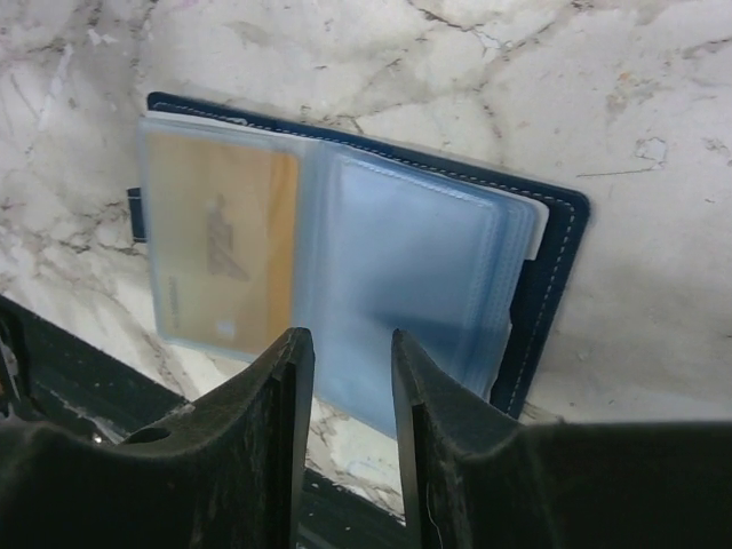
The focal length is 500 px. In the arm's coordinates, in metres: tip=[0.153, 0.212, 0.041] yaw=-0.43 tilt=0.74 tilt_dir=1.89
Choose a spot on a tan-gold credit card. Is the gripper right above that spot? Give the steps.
Tan-gold credit card: at (222, 243)
Going straight down, the gripper lands at: (382, 317)
Gap right in the picture: about -0.061 m
Gap up in the picture: about 0.019 m
Picture right, in the arm's axes = (cos(yaw), sin(yaw)) = (cos(-0.43), sin(-0.43)) = (0.909, -0.417)
Picture up, in the arm's axes = (-sin(yaw), cos(yaw)) = (0.417, 0.909)
Move = gap right * picture right + gap up * picture up = -0.061 * (0.909, -0.417) + 0.019 * (0.417, 0.909) = (-0.048, 0.043) m
Goal = tip + move = (0.153, 0.212) + (-0.048, 0.043) = (0.105, 0.255) m
Length of the move = sqrt((-0.048)^2 + 0.043^2) = 0.064 m
Lined up (within 0.02 m)? 0.064 >= 0.02, so no
